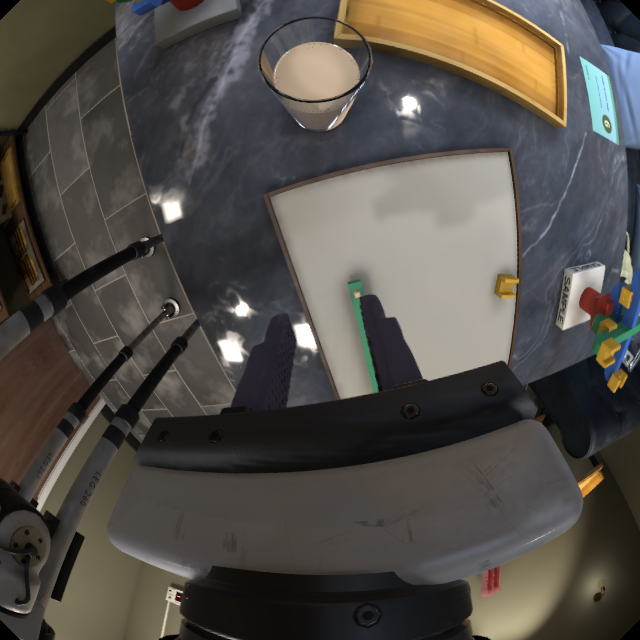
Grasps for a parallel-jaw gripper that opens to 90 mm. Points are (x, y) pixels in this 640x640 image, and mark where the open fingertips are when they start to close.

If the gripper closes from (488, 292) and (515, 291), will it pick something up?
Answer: Yes

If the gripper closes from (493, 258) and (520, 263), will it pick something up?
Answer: No

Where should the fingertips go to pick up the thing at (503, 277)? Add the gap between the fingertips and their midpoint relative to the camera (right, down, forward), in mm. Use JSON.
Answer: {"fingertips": [[491, 284], [515, 285]], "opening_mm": 48, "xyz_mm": [262, -50, 311]}

